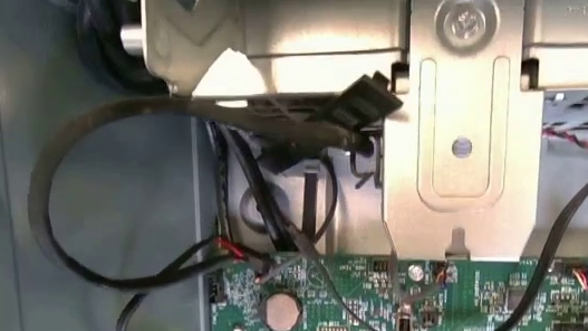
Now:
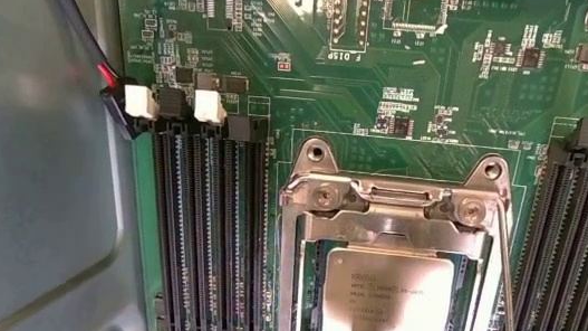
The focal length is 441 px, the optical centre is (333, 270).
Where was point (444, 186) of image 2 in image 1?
out of view
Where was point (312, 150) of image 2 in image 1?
out of view
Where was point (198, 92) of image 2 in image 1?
out of view
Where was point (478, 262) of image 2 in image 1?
out of view
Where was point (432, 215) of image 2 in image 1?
out of view
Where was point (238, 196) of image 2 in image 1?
out of view
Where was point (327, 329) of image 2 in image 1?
out of view
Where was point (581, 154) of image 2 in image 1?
out of view
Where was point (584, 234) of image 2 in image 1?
out of view
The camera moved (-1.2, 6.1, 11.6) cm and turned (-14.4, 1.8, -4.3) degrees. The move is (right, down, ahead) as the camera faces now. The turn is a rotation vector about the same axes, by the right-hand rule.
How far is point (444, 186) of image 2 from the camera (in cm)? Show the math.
Same point in image 1: out of view, so can't triangulate
Estimated depth ≈ 13.8 cm
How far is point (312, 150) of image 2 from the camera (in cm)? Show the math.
Same point in image 1: out of view, so can't triangulate
Estimated depth ≈ 14.2 cm
